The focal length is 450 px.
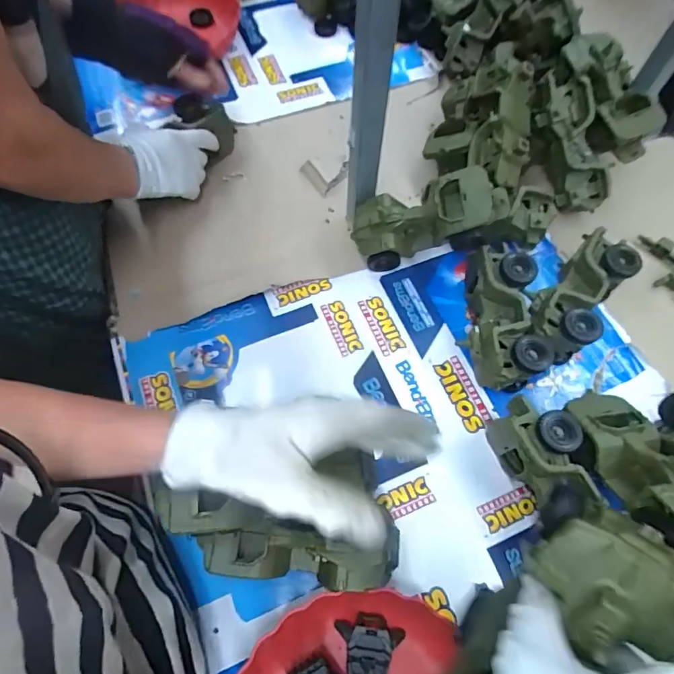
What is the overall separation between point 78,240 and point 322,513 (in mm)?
449

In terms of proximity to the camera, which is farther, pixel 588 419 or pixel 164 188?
pixel 164 188

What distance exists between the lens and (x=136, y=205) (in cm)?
64.8

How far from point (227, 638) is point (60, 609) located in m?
0.267

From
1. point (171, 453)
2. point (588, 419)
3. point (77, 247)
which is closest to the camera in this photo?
point (171, 453)

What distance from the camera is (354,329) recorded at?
0.587 meters

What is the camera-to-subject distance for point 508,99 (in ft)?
2.021

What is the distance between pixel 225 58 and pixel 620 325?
78.5 centimetres

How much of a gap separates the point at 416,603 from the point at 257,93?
2.589ft

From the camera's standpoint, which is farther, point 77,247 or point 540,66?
point 540,66

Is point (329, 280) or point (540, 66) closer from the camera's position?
point (329, 280)

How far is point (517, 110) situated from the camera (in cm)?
63.4

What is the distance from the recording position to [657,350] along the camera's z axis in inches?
23.62

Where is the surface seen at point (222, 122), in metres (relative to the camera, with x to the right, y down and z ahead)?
(-0.172, -0.322, 0.673)

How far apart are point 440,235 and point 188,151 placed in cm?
36.8

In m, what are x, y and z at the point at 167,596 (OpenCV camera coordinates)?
(-0.138, 0.212, 0.365)

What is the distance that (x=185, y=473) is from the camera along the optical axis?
287 millimetres

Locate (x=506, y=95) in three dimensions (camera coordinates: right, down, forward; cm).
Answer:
(23.1, -33.0, 61.2)

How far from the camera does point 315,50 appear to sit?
2.836 ft

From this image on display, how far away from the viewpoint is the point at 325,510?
0.268m

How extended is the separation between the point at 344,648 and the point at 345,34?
0.974 meters

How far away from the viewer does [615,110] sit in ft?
2.033

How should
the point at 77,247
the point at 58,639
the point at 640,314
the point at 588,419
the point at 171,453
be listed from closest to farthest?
the point at 58,639
the point at 171,453
the point at 588,419
the point at 77,247
the point at 640,314
